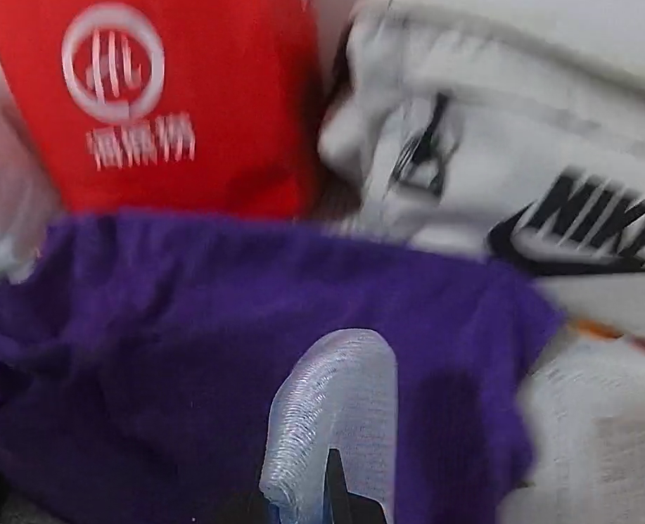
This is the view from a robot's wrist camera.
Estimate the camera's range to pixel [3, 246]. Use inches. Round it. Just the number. 13
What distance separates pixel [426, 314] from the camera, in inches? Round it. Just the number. 10
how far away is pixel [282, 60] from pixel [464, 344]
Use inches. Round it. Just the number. 8
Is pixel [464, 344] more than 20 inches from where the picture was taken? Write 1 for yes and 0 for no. 0
